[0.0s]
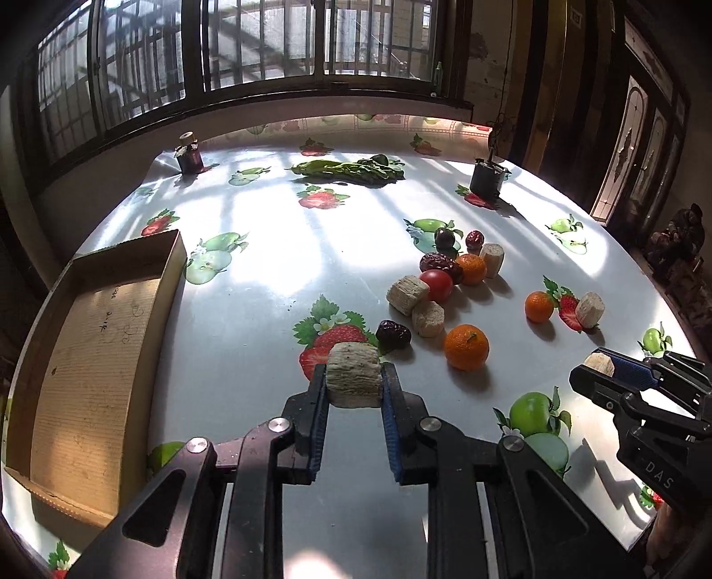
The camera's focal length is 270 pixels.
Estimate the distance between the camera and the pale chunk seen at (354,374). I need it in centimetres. 10.2 centimetres
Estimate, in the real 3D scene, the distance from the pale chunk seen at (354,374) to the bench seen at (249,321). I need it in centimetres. 15.2 centimetres
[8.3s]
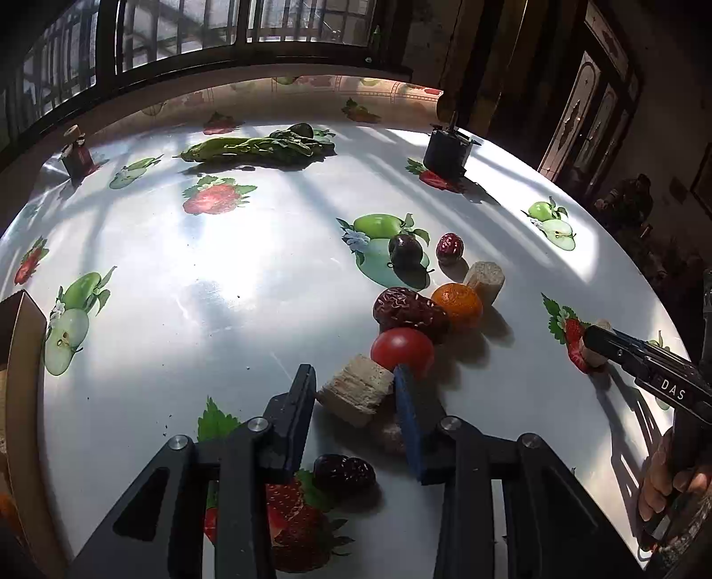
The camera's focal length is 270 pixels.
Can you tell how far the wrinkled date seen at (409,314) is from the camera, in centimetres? 14.2 centimetres
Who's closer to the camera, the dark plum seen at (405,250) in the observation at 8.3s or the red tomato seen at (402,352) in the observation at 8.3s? the red tomato
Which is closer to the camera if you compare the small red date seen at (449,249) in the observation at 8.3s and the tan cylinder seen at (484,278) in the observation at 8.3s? the tan cylinder
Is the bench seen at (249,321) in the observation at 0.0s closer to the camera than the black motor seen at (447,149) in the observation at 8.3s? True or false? true
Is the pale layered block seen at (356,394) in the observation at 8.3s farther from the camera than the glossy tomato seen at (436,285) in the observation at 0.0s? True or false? false
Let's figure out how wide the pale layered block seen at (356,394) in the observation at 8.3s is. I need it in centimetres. 2.3 centimetres
